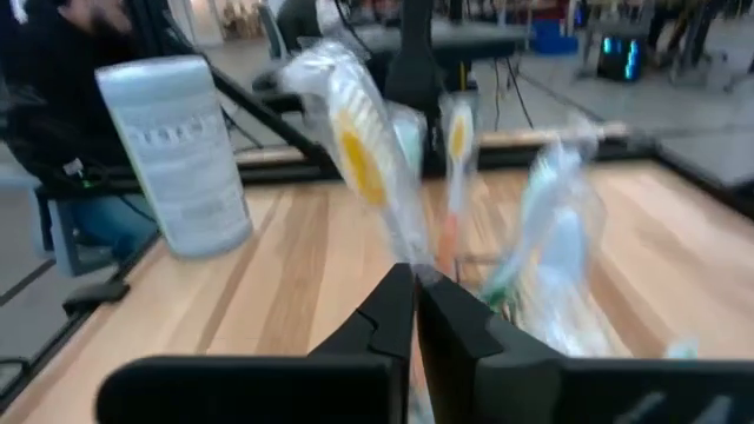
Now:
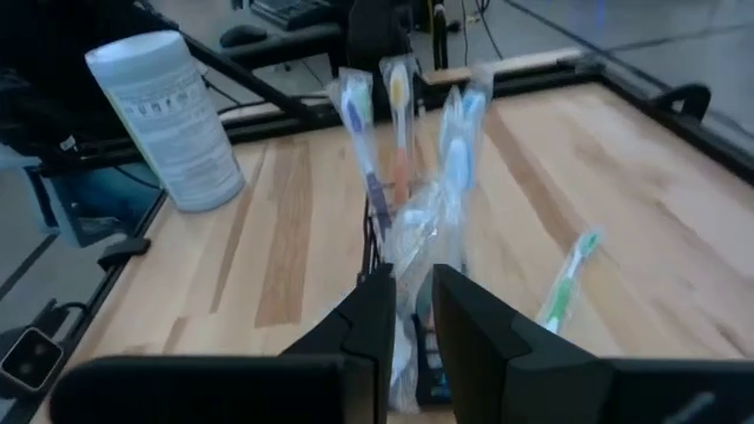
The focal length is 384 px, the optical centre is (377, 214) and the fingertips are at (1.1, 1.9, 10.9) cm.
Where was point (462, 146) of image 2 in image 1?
[574, 219]
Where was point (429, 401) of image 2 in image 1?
out of view
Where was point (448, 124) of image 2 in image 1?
[546, 184]
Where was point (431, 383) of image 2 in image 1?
out of view
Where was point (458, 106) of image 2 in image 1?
[559, 163]
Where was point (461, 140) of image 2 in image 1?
[571, 210]
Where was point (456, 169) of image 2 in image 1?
[570, 248]
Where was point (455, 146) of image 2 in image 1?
[564, 217]
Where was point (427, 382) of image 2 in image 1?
out of view
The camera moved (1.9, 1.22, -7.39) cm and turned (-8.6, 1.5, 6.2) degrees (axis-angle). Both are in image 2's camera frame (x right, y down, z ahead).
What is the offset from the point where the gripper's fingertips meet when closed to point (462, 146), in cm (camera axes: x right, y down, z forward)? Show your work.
Same point in image 1: (574, 219)
Lens distortion: small
With the camera's turn undone = (574, 219) rotated by (8.6, -1.5, -6.2) degrees = (560, 141)
Disparity in x = 560 − 462 = 98 px
Pixels from centre = 560 − 377 = 183 px
Depth = (focal length × move right − pixels from centre × move ahead) ÷ disparity = (384 × 1.9 − 183 × (-7.39)) ÷ 98 = (729.6 − (-1352.37)) ÷ 98 = 2081.97 ÷ 98 = 21.2 cm
Right of the camera = (x − centre x) × depth ÷ focal length = (462 − 377) × 21.2 ÷ 384 = 4.7 cm
Down from the camera = (y − centre y) × depth ÷ focal length = (146 − 214) × 21.2 ÷ 384 = -3.8 cm
From the fingertips = (right, down, depth) − fingertips = (4.7, -3.8, 21.2) − (1.1, 1.9, 10.9) = (3.6, -5.7, 10.3) cm
Between the fingers? no
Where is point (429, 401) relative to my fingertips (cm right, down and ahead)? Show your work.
Same point in image 1: out of view, so can't triangulate
Depth by eye ≈ 27.8 cm
Right of the camera = (x − centre x) × depth ÷ focal length = (429 − 377) × 27.8 ÷ 384 = 3.8 cm
Down from the camera = (y − centre y) × depth ÷ focal length = (401 − 214) × 27.8 ÷ 384 = 13.5 cm
From the fingertips = (right, down, depth) − fingertips = (3.8, 13.5, 27.8) − (1.1, 1.9, 10.9) = (2.7, 11.6, 16.9) cm
Between the fingers? no
